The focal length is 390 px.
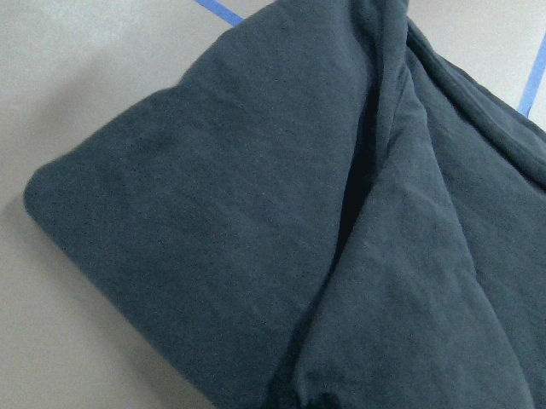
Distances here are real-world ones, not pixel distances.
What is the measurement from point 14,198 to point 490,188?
0.261m

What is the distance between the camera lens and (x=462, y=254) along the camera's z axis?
0.636 ft

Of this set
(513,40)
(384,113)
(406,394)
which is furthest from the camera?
(513,40)

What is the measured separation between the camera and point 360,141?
0.211 meters

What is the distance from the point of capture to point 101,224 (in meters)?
0.172

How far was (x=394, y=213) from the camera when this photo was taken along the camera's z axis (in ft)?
0.603

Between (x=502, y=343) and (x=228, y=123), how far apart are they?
0.538ft

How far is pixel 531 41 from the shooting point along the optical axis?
328mm

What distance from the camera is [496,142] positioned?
255 millimetres

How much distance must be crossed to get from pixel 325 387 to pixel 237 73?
0.152 m

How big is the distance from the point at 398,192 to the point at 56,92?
0.190 m

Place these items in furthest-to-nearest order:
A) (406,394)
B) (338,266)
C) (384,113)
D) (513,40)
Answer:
(513,40)
(384,113)
(338,266)
(406,394)

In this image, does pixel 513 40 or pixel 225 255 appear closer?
pixel 225 255

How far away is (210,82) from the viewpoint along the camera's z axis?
7.84 inches

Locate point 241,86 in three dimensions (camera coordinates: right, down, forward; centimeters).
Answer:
(-1.7, -6.0, 20.1)

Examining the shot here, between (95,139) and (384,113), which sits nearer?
(95,139)

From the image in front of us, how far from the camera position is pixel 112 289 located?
168mm

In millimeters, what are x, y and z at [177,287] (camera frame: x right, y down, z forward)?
(-41, 36, 166)

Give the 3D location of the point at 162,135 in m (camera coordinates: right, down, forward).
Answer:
(-0.053, -0.032, 0.187)

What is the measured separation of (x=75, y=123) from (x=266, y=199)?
0.378 ft

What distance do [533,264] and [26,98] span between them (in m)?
0.299

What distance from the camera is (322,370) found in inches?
6.03

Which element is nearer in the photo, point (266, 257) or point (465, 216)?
point (266, 257)
